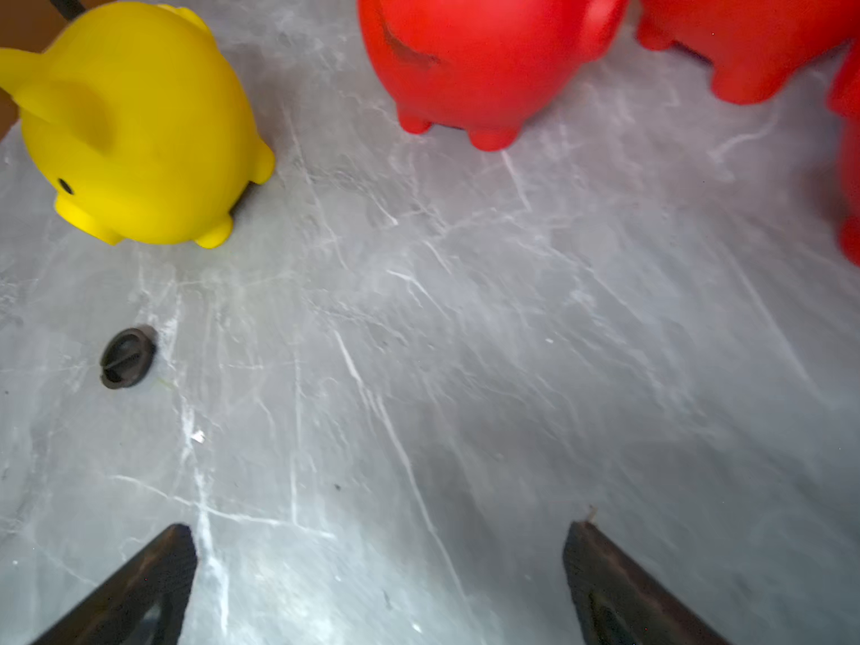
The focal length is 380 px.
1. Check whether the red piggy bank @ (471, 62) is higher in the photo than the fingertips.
Yes.
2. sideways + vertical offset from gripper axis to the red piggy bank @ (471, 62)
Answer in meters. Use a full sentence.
It's 0.036 meters to the right and 0.110 meters up in the gripper's frame.
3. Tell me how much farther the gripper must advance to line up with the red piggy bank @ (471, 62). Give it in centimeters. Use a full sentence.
The remaining forward travel before the fingers are even with the red piggy bank @ (471, 62) is 12.0 centimeters.
